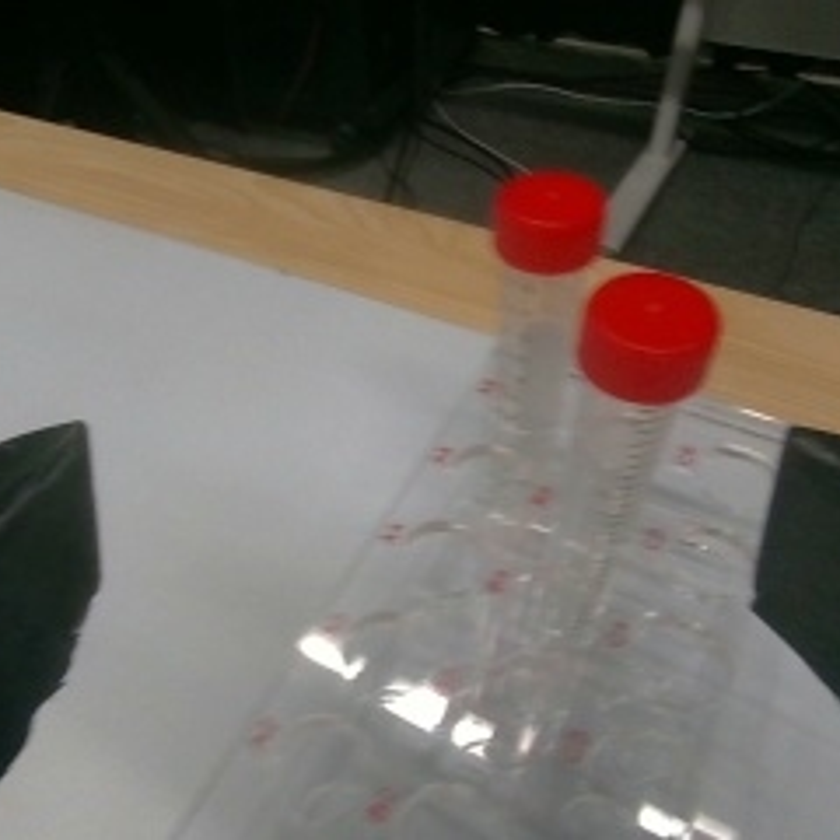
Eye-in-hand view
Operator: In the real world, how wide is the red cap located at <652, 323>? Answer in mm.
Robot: About 19 mm across.
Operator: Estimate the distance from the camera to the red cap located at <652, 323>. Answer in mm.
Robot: Looks like 116 mm.
